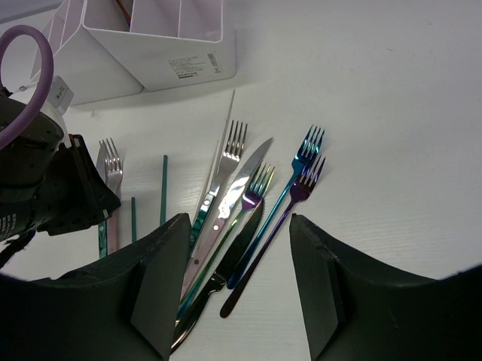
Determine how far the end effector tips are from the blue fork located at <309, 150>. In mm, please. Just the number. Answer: 229
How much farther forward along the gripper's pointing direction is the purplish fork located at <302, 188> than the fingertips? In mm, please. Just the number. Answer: 136
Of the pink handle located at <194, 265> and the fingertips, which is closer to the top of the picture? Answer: the fingertips
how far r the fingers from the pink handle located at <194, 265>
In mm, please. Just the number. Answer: 221
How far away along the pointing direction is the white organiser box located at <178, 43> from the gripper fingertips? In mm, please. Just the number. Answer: 271
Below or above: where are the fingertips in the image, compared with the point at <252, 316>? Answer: above
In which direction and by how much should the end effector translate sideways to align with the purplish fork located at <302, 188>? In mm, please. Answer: right by 73
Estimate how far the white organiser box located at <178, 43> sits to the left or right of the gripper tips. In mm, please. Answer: left by 74
